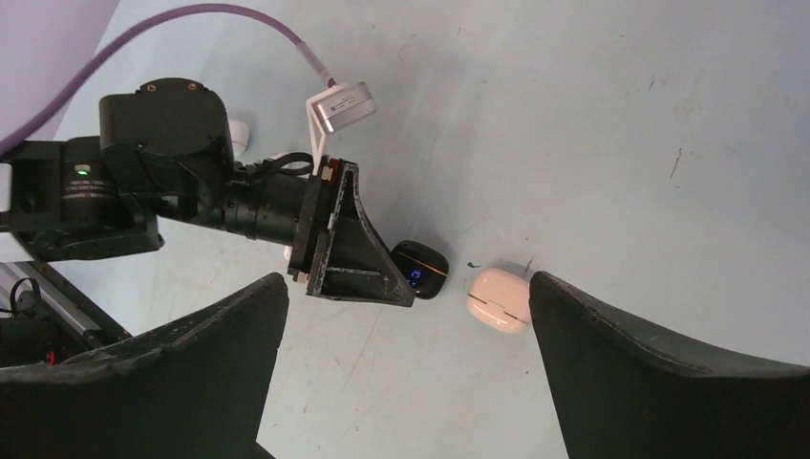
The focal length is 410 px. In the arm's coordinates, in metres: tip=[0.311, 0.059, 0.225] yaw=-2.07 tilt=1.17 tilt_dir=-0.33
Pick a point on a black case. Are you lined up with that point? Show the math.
Black case: at (422, 269)
Where the gripper would land, going straight down: (502, 310)
Offset right in the image ≈ -0.067 m
Offset up in the image ≈ 0.037 m
Image right, in the arm's axes = (cos(yaw), sin(yaw)) = (cos(-2.07), sin(-2.07)) = (-0.479, -0.878)
Image up, in the arm's axes = (-sin(yaw), cos(yaw)) = (0.878, -0.479)
Move = offset right × image right + offset up × image up = -0.067 × (-0.479, -0.878) + 0.037 × (0.878, -0.479) = (0.065, 0.041) m
Goal = tip + move = (0.311, 0.059) + (0.065, 0.041) = (0.376, 0.100) m
Distance to move = √(0.065² + 0.041²) = 0.077 m
Lined up (within 0.02 m)? 0.077 ≥ 0.02, so no
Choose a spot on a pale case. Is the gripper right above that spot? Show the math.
Pale case: at (499, 298)
Where the gripper would land, going straight down: (502, 310)
Offset right in the image ≈ -0.003 m
Offset up in the image ≈ 0.009 m
Image right, in the arm's axes = (cos(yaw), sin(yaw)) = (cos(-2.07), sin(-2.07)) = (-0.479, -0.878)
Image up, in the arm's axes = (-sin(yaw), cos(yaw)) = (0.878, -0.479)
Move = offset right × image right + offset up × image up = -0.003 × (-0.479, -0.878) + 0.009 × (0.878, -0.479) = (0.009, -0.002) m
Goal = tip + move = (0.311, 0.059) + (0.009, -0.002) = (0.320, 0.057) m
Distance to move = √(0.009² + (-0.002)²) = 0.009 m
Lined up (within 0.02 m)? 0.009 < 0.02, so yes
